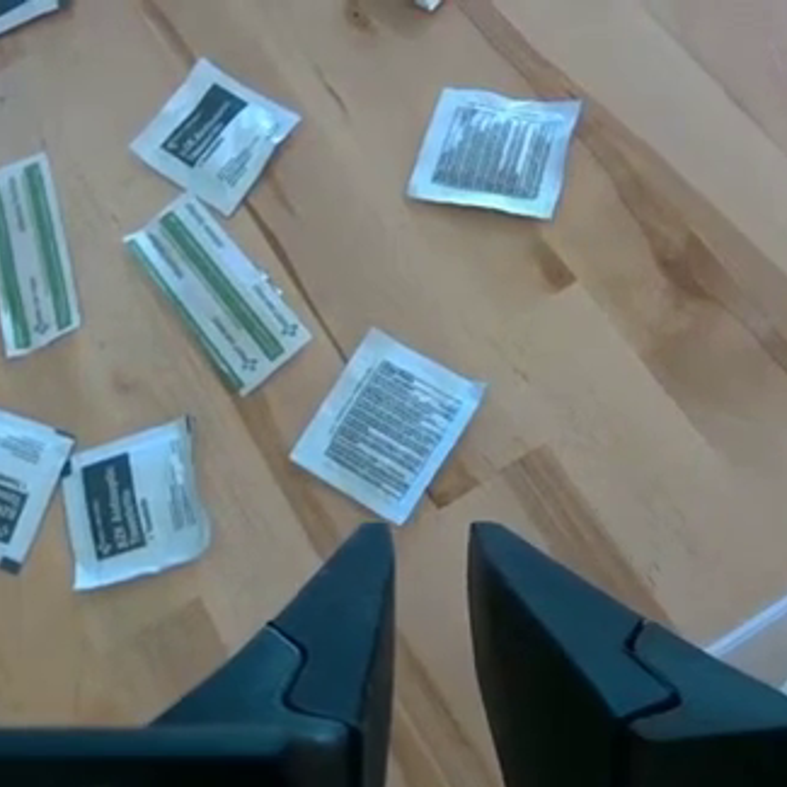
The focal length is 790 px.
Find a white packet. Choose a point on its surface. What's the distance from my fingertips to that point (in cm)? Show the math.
Where the fingertips would meet: pixel (448, 563), depth ≈ 10.9 cm
White packet: pixel (216, 131), depth ≈ 32.9 cm
Forward = object depth − fingertip depth = 32.9 − 10.9 = 22.0 cm
Right of the fingertips ≈ -7.5 cm
Down from the fingertips ≈ -14.2 cm
Total distance = √(forward² + right² + down²) = √(22.0² + (-7.5)² + (-14.2)²) = 27.2 cm
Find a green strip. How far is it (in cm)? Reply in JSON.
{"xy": [49, 240], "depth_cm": 33.2}
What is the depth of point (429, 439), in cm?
27.7
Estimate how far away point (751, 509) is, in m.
0.254
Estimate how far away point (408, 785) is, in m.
0.250
